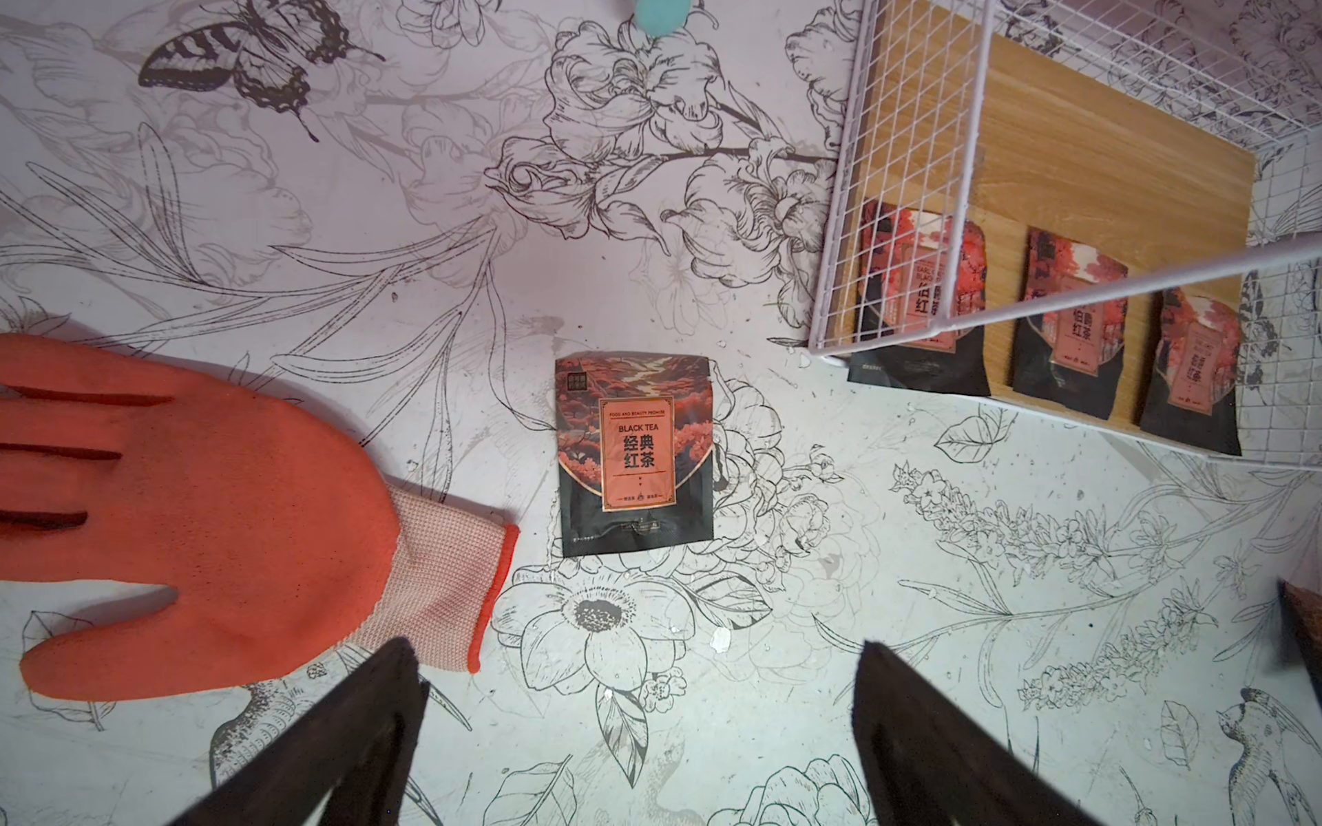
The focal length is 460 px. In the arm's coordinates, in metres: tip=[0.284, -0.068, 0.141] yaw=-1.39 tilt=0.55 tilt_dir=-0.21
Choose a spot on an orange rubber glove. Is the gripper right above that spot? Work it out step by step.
Orange rubber glove: at (172, 480)
Where the gripper would land: (577, 527)
Error right in the image: about -0.154 m
Error up in the image: about 0.026 m
Image right, in the arm's axes = (cos(yaw), sin(yaw)) = (cos(-1.39), sin(-1.39)) = (0.180, -0.984)
Image up, in the arm's axes = (-sin(yaw), cos(yaw)) = (0.984, 0.180)
Move = error right * image right + error up * image up = -0.154 * (0.180, -0.984) + 0.026 * (0.984, 0.180) = (-0.002, 0.156) m
New position = tip + move = (0.284, -0.068) + (-0.002, 0.156) = (0.282, 0.088) m
Distance to move = sqrt((-0.002)^2 + 0.156^2) = 0.156 m
Lined up (within 0.02 m)? 0.156 >= 0.02, so no
